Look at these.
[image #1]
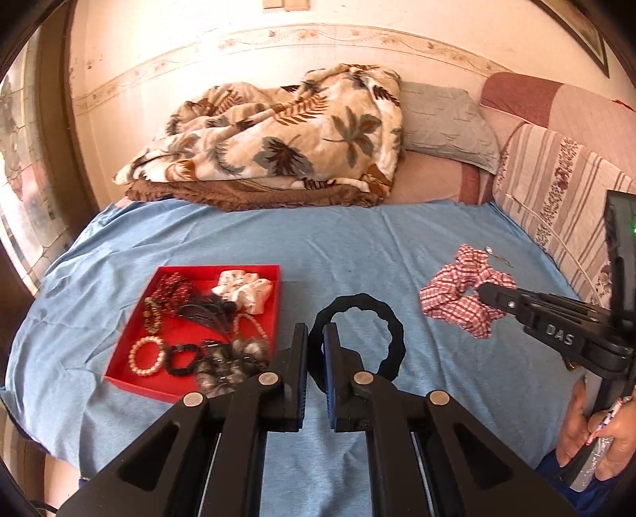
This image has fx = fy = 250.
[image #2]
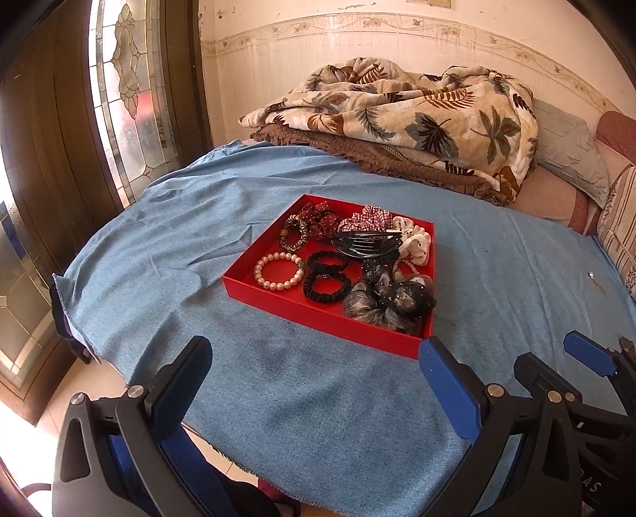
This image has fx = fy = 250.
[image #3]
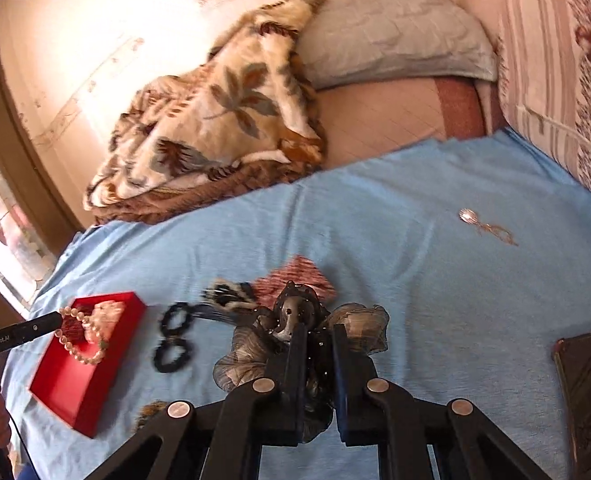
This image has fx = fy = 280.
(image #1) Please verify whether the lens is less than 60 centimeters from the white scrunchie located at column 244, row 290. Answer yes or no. Yes
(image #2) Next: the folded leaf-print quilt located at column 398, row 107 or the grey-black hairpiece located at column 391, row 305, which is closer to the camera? The grey-black hairpiece
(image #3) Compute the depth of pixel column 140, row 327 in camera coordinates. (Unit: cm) 35.2 centimeters
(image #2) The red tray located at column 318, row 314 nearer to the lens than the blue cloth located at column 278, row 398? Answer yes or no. No
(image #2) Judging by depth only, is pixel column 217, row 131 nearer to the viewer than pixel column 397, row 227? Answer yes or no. No
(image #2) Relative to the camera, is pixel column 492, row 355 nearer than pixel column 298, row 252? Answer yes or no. Yes
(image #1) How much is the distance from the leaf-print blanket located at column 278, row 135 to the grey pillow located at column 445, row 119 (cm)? 49.0 centimeters
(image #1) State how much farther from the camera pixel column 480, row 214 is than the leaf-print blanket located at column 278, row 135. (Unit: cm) 8.8 centimeters
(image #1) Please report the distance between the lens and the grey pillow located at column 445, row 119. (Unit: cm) 55.0 centimeters
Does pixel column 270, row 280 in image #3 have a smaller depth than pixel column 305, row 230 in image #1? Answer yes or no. Yes
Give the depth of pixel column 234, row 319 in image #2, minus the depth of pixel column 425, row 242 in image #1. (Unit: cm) -24.2 centimeters
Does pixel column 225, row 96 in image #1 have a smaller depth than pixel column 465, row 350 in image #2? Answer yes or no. No
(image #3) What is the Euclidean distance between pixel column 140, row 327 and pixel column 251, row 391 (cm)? 37.1 centimeters
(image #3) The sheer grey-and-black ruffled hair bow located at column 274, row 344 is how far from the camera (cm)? 11.7 centimeters
